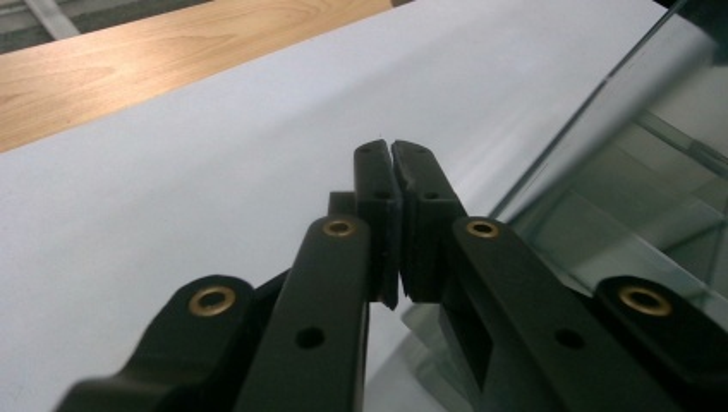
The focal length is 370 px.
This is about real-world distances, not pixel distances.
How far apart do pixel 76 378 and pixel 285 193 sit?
105mm

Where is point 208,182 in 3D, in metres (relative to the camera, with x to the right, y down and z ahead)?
(-0.074, -0.011, 0.177)

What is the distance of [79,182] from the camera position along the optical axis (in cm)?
16.4

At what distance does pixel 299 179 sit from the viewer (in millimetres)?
188

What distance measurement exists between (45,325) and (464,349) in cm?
14.5

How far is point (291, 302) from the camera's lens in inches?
2.41

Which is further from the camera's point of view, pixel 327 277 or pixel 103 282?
pixel 103 282

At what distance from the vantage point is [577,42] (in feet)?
1.098

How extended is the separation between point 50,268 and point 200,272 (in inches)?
2.12

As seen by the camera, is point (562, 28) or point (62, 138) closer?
point (62, 138)

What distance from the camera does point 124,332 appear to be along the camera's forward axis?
134mm

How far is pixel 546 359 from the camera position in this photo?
5.0cm

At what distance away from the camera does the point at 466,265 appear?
0.072 meters

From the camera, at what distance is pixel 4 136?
190mm

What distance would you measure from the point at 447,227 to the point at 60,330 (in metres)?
0.140

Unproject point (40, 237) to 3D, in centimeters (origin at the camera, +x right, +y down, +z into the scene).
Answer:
(-12.9, 1.3, 14.7)

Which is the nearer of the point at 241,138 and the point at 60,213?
the point at 60,213
